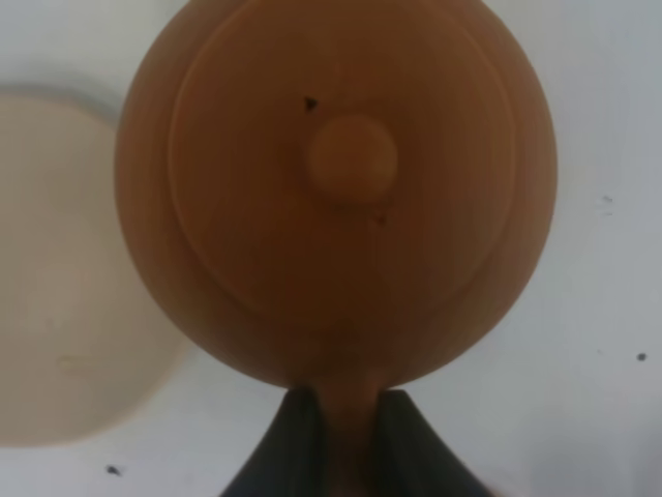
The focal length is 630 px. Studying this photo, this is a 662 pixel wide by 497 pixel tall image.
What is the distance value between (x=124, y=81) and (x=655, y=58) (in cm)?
16.4

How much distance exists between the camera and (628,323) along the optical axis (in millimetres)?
208

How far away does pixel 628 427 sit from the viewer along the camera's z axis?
21.3 centimetres

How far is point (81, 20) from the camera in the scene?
0.192 m

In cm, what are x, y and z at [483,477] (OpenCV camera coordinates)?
(5.3, 7.8, 21.6)

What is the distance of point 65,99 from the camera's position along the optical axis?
19.3 cm

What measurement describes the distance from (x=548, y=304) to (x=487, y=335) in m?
0.022

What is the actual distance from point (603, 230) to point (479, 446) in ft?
0.270

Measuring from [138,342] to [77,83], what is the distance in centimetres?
8.2

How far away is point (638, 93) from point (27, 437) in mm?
220

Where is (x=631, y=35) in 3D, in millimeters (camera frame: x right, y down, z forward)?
(94, -65, 196)

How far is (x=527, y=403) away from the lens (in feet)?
0.695

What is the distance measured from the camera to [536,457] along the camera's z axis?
0.214 metres

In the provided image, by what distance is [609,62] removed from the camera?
197 mm

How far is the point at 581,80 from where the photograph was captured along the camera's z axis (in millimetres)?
198

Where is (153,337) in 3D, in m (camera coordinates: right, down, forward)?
(-0.055, 0.028, 0.199)

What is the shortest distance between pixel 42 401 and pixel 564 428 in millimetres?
169

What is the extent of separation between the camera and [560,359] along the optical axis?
210 mm
